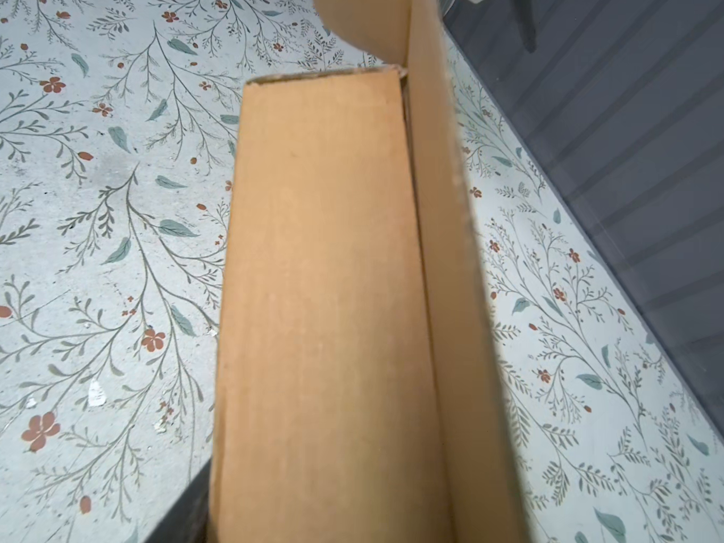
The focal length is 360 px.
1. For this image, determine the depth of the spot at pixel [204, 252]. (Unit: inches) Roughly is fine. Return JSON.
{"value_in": 11}
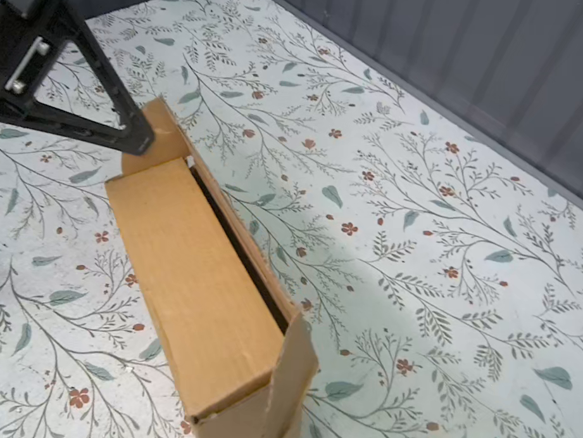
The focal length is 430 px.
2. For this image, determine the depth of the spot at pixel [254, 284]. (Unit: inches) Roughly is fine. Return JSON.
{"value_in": 8}
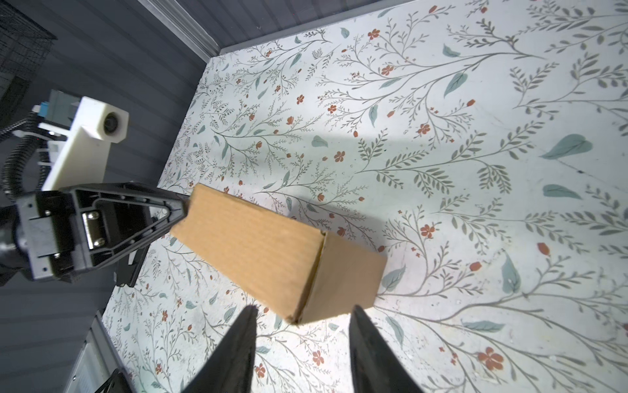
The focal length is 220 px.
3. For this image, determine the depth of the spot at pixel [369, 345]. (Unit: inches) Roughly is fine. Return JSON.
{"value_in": 3}
